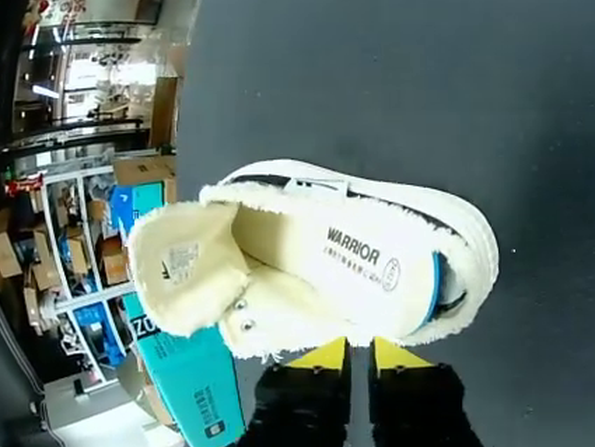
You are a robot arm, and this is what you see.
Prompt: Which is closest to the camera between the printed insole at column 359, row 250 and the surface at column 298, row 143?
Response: printed insole at column 359, row 250

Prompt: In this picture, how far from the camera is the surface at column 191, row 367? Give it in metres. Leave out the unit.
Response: 0.409

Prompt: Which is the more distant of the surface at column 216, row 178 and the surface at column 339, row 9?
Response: surface at column 216, row 178

